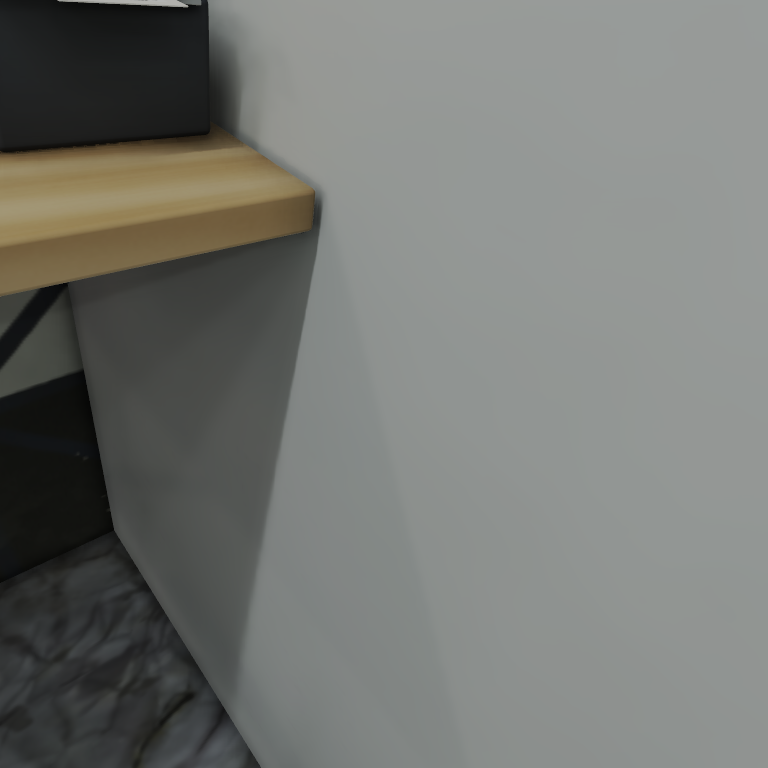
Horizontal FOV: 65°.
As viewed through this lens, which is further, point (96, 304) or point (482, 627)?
point (96, 304)

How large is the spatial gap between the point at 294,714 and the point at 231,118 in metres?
0.637

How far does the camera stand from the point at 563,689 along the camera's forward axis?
1.084 ft

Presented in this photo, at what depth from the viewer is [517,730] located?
1.233 feet

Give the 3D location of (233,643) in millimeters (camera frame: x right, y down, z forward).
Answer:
(-199, 343, 801)

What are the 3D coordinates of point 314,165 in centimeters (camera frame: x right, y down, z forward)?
(-4.0, -12.4, 34.4)

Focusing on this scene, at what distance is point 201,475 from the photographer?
674 millimetres

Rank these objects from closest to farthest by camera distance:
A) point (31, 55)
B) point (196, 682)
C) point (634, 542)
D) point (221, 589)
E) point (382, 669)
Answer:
1. point (634, 542)
2. point (31, 55)
3. point (382, 669)
4. point (221, 589)
5. point (196, 682)

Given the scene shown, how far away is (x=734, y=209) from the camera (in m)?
0.192

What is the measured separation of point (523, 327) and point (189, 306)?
366 millimetres

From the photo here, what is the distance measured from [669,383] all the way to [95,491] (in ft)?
3.564

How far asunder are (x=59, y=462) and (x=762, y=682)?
3.369ft

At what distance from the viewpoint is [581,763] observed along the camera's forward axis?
339 millimetres

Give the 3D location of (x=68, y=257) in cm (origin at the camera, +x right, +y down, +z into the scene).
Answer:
(-14.0, -5.6, 26.9)

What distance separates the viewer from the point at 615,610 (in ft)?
0.931

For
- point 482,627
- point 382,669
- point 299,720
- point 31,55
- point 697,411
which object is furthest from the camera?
point 299,720

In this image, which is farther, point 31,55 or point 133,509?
point 133,509

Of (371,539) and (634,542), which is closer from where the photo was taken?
(634,542)

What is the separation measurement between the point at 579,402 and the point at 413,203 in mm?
124

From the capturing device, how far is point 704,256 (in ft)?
0.667

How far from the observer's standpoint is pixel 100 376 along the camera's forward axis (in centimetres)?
87.0

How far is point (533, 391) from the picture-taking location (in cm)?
27.8

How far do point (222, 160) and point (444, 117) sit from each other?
14.8 centimetres
